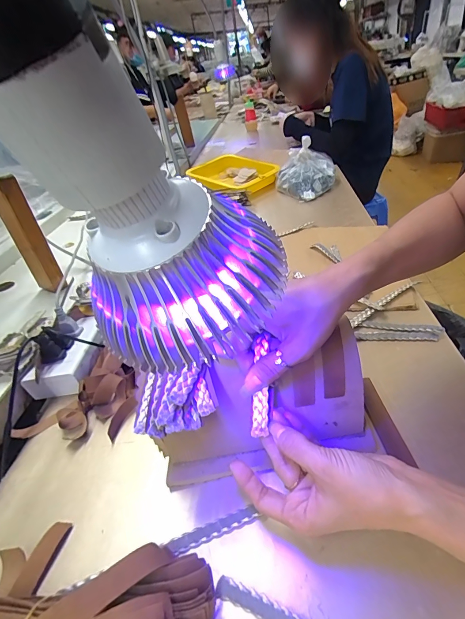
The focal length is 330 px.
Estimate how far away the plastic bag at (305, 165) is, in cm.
90.8
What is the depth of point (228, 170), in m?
0.987
